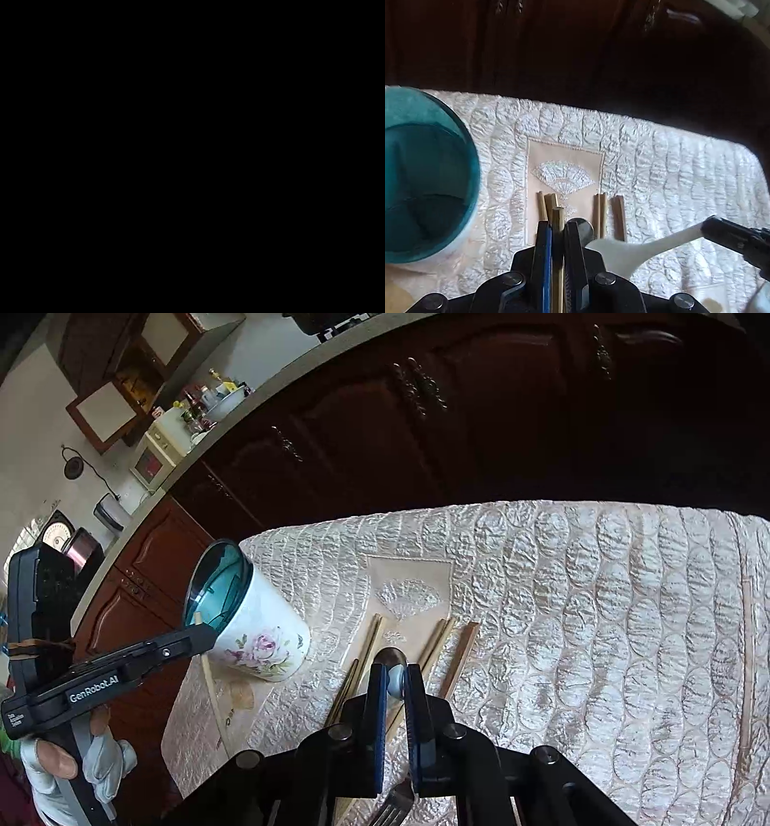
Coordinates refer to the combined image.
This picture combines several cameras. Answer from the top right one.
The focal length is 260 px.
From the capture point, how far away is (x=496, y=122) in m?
0.291

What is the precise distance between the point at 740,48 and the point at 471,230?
3.258 ft

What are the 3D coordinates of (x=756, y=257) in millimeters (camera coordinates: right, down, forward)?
(131, 69, 139)

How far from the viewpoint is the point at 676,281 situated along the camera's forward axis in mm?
284

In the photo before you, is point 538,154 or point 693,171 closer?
point 538,154

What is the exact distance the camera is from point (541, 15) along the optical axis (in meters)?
0.616

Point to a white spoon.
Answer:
[625,251]

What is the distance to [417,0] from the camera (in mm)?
463

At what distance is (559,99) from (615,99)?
216 mm

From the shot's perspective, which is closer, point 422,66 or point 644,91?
point 422,66

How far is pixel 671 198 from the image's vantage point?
360 millimetres

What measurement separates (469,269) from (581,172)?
0.179 m

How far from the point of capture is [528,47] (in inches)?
27.17

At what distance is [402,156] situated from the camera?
0.579 ft

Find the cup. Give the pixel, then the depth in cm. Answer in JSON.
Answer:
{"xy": [402, 173], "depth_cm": 17.8}

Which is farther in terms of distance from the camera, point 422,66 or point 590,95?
point 590,95

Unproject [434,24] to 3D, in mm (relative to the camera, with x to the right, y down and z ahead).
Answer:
(-372, -363, 539)

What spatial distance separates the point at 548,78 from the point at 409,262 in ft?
2.474

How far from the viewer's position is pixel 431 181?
188 millimetres
